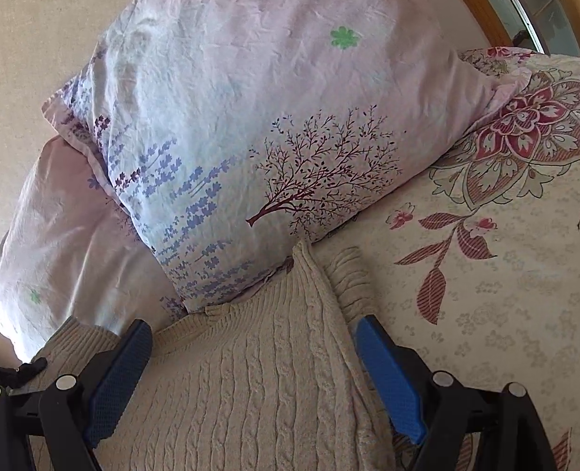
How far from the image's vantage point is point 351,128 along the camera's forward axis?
0.208 metres

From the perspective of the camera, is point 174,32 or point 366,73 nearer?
point 366,73

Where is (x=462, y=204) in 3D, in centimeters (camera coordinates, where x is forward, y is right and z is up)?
(18.2, 12.4, 2.2)

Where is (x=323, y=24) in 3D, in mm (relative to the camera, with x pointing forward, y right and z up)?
(195, 33, 173)

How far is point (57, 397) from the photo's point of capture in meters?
0.052

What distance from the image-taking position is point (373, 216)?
25.0 cm

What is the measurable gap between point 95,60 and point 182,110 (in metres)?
0.175

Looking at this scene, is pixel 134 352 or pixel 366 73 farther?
pixel 366 73

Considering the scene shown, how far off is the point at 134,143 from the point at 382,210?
263 mm

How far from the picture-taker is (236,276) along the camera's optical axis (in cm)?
27.9

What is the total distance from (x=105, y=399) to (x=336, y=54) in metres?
0.253

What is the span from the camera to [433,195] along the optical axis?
0.694ft

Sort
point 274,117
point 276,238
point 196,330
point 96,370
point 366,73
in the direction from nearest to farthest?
point 96,370
point 366,73
point 274,117
point 276,238
point 196,330

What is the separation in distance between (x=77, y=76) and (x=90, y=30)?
0.083m

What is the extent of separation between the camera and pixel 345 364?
139 mm

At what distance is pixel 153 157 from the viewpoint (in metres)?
0.268

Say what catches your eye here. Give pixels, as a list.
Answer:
- floral bedspread (515, 293)
- beige cable-knit sweater (255, 398)

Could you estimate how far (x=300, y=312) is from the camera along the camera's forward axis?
203 millimetres
